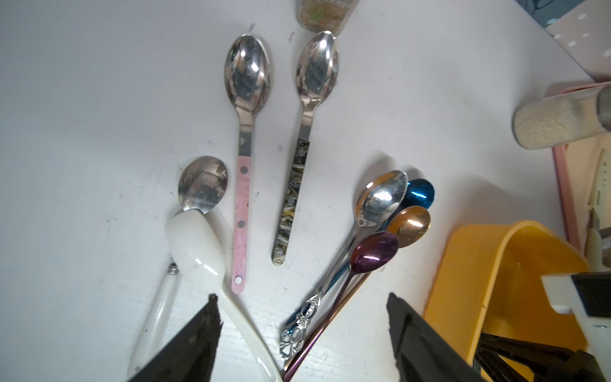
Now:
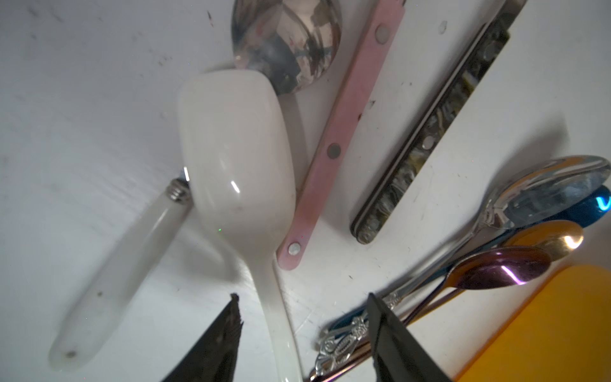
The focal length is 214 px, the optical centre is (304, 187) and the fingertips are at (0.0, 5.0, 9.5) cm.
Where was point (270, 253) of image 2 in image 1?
[222, 288]
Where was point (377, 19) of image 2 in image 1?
[239, 166]
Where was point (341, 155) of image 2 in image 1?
[246, 224]
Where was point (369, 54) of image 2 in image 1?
[240, 179]
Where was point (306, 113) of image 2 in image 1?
[224, 211]
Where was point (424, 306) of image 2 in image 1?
[343, 293]
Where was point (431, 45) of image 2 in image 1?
[277, 157]
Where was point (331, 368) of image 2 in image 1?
[292, 353]
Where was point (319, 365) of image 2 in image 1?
[283, 352]
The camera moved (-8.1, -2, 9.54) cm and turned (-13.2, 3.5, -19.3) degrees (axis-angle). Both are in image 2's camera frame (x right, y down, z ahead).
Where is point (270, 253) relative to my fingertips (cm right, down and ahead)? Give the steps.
Same point in image 1: (222, 288)
Lens distortion: small
Without the rotation = (222, 288) rotated by (13.2, -3.5, 19.3) degrees = (192, 203)
Shift in x = 192 − 270 = -78 px
Pixels from centre = 192 − 304 = -112 px
Depth = (focal length × move right − pixels from centre × move ahead) / shift = (214 × (-8.1) − (-112) × 9.54) / (-78) = (-1733.4 − (-1068.48)) / (-78) = -664.92 / (-78) = 8.5 cm
Right of the camera = (x − centre x) × depth / focal length = (270 − 304) × 8.5 / 214 = -1.4 cm
Down from the camera = (y − centre y) × depth / focal length = (253 − 187) × 8.5 / 214 = 2.6 cm
From the fingertips = (right, down, depth) − fingertips = (-1.4, 2.6, 8.5) − (0.0, 5.0, 9.5) = (-1.4, -2.4, -1.0) cm
Between the fingers? no
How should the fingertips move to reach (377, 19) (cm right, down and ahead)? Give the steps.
Same point in image 1: (239, 166)
Lens distortion: small
Without the rotation = (239, 166) rotated by (13.2, -3.5, 19.3) degrees = (240, 89)
Shift in x = 240 − 377 = -137 px
Pixels from centre = 240 − 304 = -64 px
Depth = (focal length × move right − pixels from centre × move ahead) / shift = (214 × (-8.1) − (-64) × 9.54) / (-137) = (-1733.4 − (-610.56)) / (-137) = -1122.84 / (-137) = 8.2 cm
Right of the camera ≈ 2.8 cm
Down from the camera ≈ -6.0 cm
From the fingertips = (right, down, depth) − fingertips = (2.8, -6.0, 8.2) − (0.0, 5.0, 9.5) = (2.8, -11.0, -1.3) cm
Between the fingers? no
